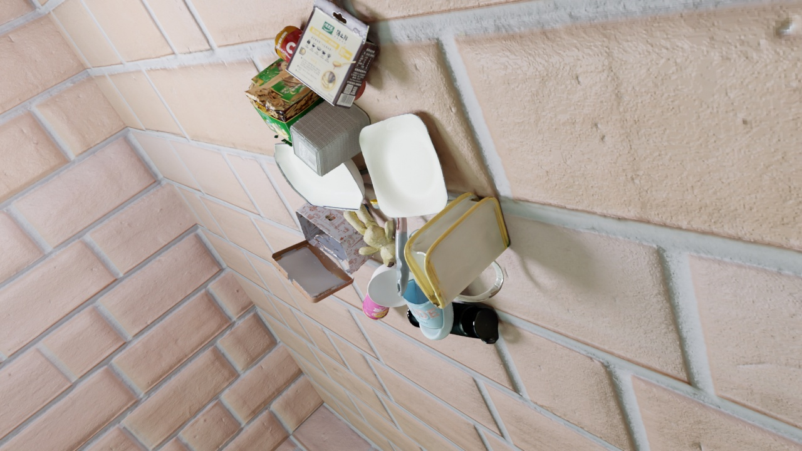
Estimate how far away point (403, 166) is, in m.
0.910
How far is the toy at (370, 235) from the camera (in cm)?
121.0
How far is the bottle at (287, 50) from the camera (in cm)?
93.4
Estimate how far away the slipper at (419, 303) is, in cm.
110.3
